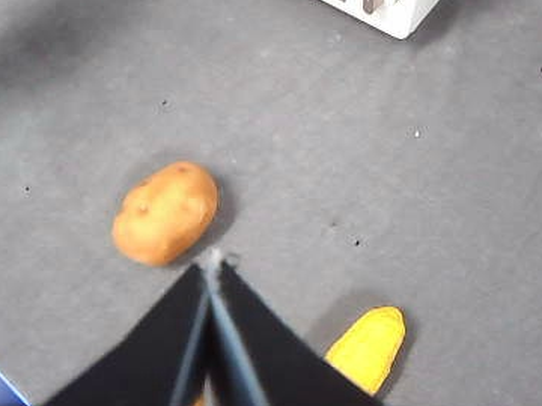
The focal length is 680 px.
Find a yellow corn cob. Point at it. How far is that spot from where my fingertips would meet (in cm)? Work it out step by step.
Where the fingertips would meet: at (211, 278), depth ≈ 13.4 cm
Yellow corn cob: at (362, 354), depth ≈ 45.9 cm
Ahead = object depth - fingertip depth = 45.9 - 13.4 = 32.5 cm
Right of the fingertips ≈ 10.1 cm
Down from the fingertips ≈ 11.3 cm
Distance = √(ahead² + right² + down²) = √(32.5² + 10.1² + 11.3²) = 35.9 cm
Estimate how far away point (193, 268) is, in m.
0.125
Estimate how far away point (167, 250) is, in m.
0.509
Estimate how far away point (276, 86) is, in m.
0.620
